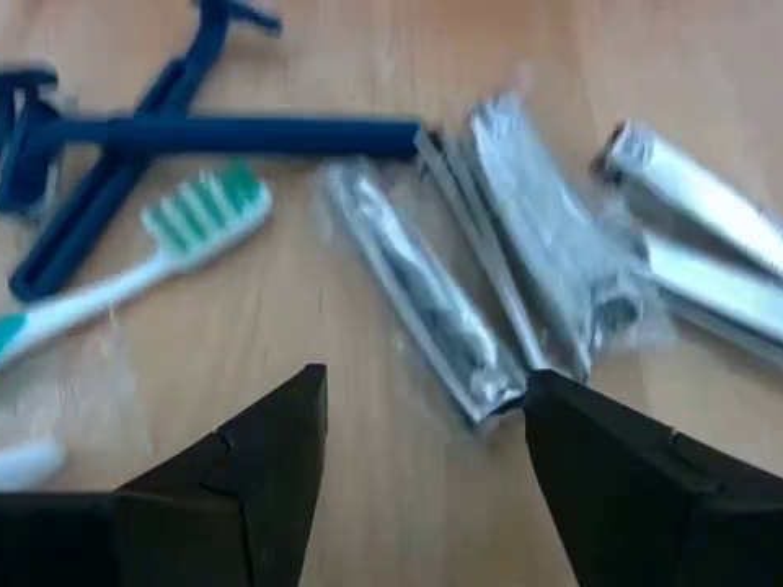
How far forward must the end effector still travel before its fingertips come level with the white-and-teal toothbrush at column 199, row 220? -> 3.4 cm
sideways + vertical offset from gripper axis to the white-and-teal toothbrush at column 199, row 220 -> Left by 5.3 cm, up by 2.7 cm
